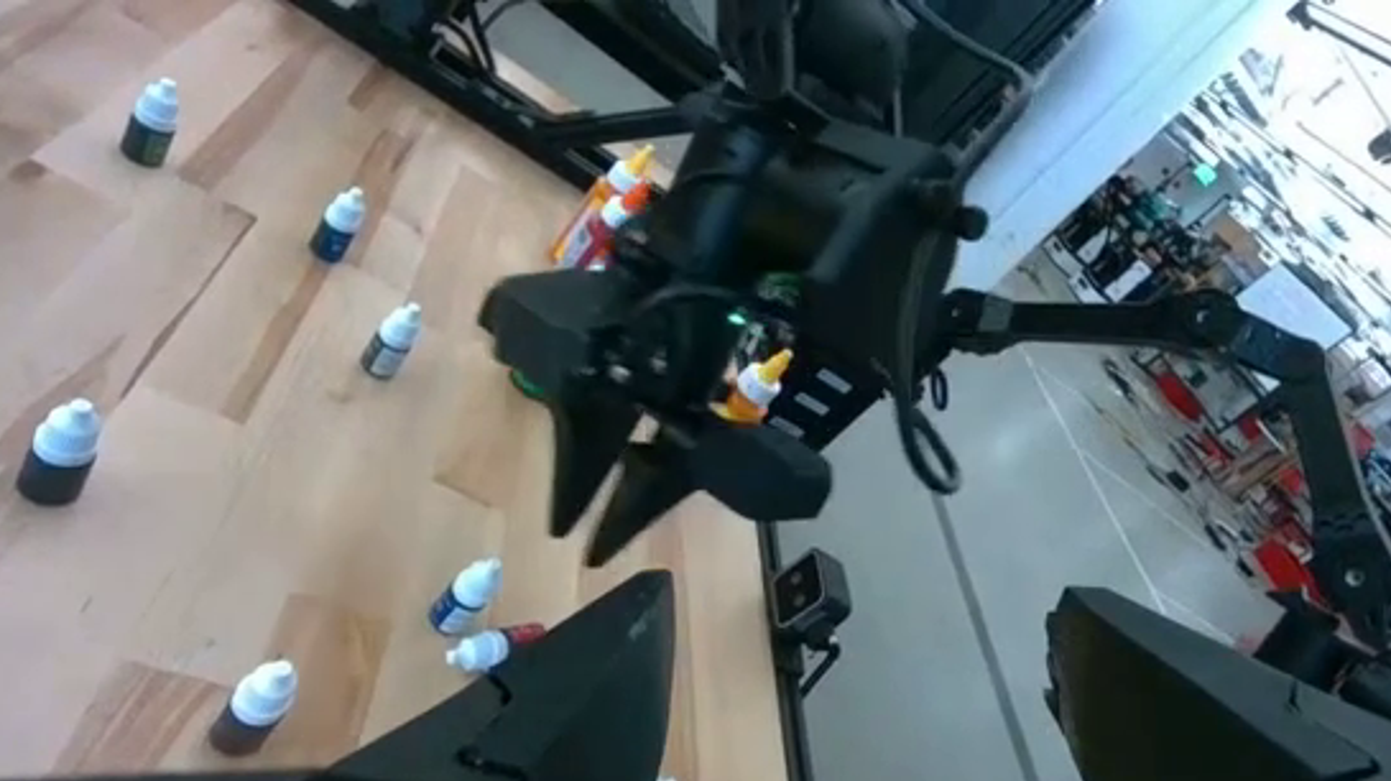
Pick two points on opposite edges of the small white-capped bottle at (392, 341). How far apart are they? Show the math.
Actual span ~ 4.4 cm
Opposite edges: (373, 373), (416, 303)
Apparent span = sqrt((416 - 373)**2 + (373 - 303)**2) = 82 px
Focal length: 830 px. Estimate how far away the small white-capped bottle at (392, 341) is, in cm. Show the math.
Distance from the camera = focal length * actual span / apparent span = 830 * 4.4 / 82 = 44.5 cm
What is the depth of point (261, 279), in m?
0.432
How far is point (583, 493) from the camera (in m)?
0.368
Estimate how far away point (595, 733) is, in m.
0.071
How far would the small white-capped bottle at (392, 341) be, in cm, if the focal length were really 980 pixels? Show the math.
Distance from the camera = focal length * actual span / apparent span = 980 * 4.4 / 82 = 52.6 cm
